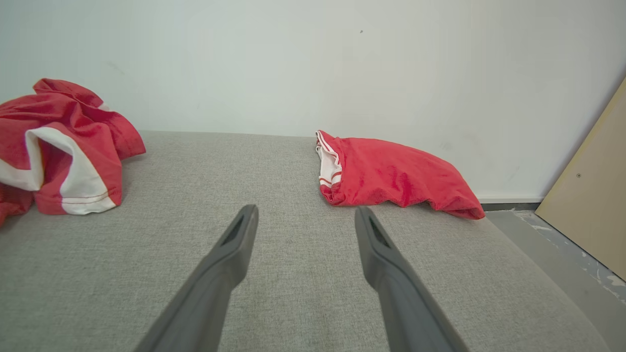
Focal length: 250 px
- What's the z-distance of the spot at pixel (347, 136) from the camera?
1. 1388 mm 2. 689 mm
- 2.
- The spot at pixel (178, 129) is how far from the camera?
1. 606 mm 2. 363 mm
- 1.
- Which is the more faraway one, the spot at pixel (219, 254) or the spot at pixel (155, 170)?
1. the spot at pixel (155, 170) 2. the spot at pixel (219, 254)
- 1.
